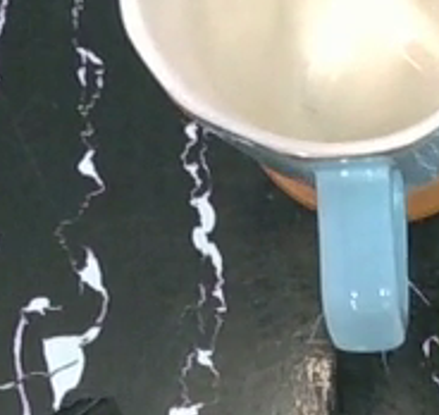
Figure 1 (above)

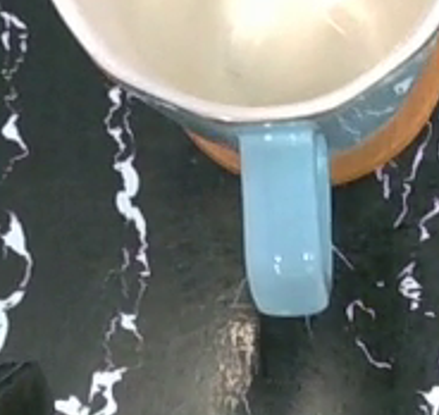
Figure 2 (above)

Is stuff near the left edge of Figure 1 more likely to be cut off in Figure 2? yes
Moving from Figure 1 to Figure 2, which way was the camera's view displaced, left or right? right
